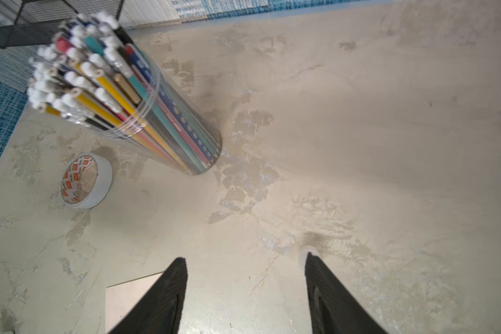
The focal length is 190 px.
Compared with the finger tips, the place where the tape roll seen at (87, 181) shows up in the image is higher.
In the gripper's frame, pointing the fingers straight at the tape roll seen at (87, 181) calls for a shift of 29.2 cm to the left and 10.6 cm down.
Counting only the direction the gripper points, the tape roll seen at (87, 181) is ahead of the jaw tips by 24.4 cm.
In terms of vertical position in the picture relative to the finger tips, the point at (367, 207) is further up.
